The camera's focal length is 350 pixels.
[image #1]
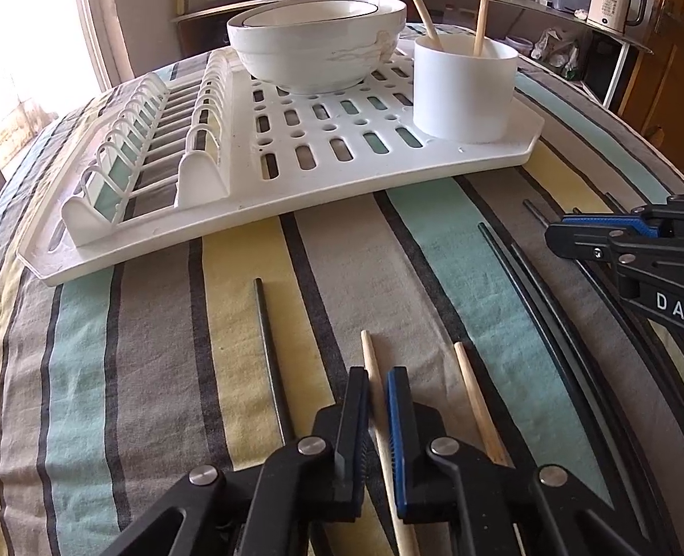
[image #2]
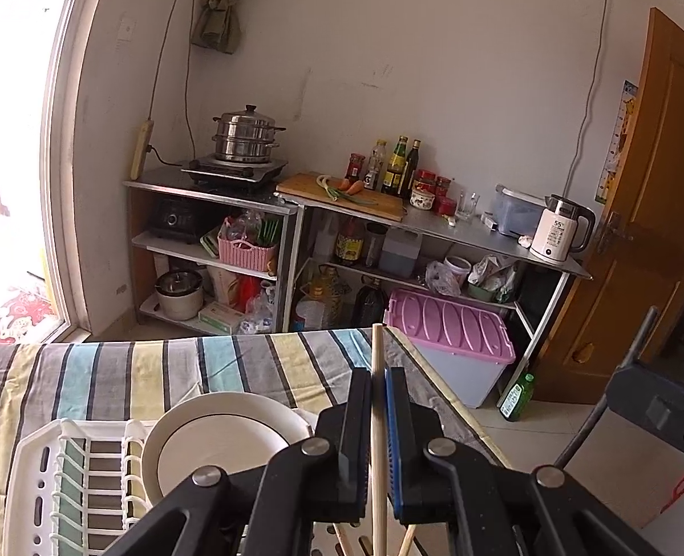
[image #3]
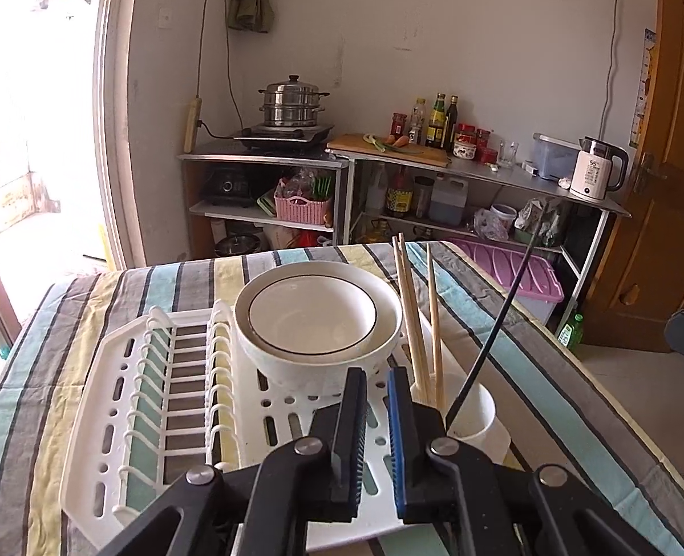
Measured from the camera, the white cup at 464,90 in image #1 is 18 cm away.
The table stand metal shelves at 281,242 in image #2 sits 123 cm from the camera.
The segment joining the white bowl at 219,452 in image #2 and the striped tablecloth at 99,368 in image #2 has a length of 24 cm.
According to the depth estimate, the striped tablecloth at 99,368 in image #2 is 37 cm from the camera.
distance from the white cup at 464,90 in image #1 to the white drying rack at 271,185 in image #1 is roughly 13 cm
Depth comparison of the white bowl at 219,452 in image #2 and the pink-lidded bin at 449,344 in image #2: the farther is the pink-lidded bin.
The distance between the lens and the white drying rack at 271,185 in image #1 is 19 cm.
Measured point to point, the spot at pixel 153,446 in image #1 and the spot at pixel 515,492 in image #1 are 13 cm apart.
